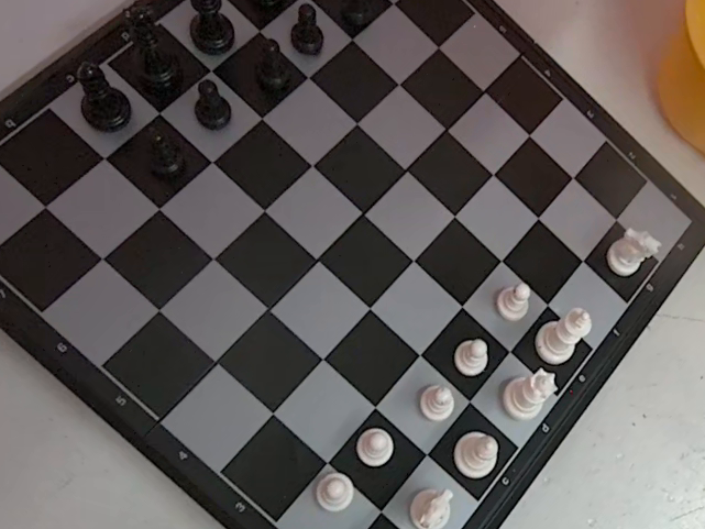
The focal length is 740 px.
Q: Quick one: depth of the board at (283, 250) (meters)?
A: 0.370 m.
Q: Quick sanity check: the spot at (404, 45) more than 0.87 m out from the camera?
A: No.
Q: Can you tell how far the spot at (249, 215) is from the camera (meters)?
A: 0.375 m.
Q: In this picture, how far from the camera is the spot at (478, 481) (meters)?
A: 0.336 m.
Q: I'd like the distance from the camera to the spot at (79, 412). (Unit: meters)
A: 0.358 m.
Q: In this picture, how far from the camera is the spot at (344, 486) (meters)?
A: 0.329 m.
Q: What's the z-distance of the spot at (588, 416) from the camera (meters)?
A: 0.366 m.
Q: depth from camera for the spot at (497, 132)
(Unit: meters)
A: 0.397 m.
